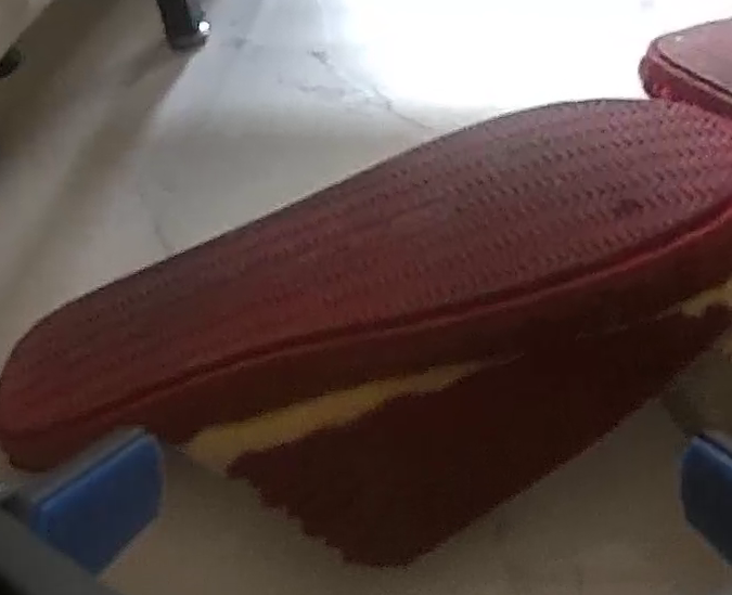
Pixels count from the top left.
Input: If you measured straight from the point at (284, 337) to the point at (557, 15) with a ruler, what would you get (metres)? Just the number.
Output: 0.301
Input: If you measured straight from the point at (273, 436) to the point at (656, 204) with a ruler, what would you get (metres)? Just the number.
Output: 0.128
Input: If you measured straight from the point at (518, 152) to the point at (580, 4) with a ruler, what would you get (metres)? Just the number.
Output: 0.239
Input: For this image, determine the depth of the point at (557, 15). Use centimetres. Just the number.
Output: 43.8
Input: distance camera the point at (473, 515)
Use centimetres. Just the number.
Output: 22.7
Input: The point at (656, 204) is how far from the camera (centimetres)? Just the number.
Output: 21.1
